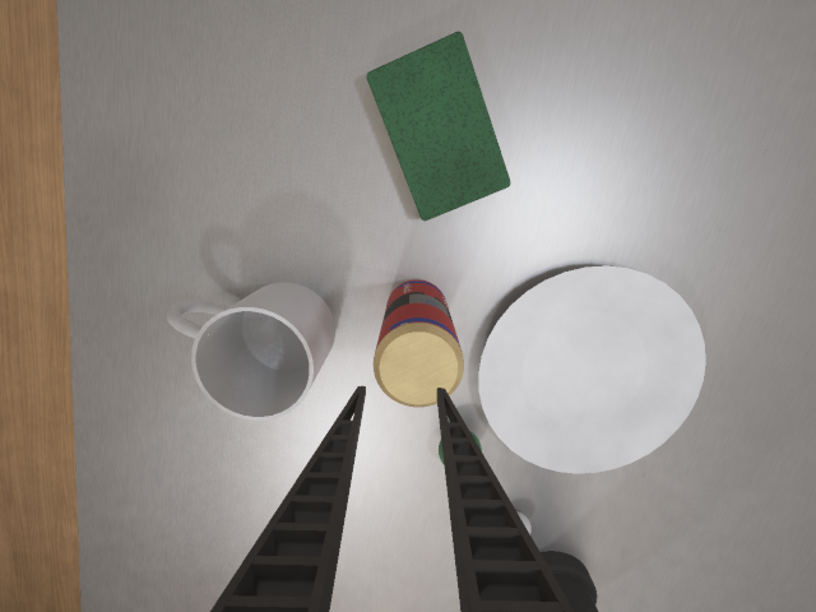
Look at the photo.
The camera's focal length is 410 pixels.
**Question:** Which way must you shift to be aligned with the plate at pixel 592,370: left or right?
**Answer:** right

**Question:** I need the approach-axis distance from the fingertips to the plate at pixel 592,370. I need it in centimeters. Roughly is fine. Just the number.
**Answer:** 18

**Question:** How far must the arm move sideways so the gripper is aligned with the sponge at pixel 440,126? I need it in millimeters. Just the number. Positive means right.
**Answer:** 27

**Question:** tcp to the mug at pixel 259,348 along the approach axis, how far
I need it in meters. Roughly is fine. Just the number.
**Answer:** 0.19

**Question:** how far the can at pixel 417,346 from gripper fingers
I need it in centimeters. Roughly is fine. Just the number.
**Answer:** 6

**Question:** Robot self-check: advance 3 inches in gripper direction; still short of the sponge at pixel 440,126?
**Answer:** Yep.

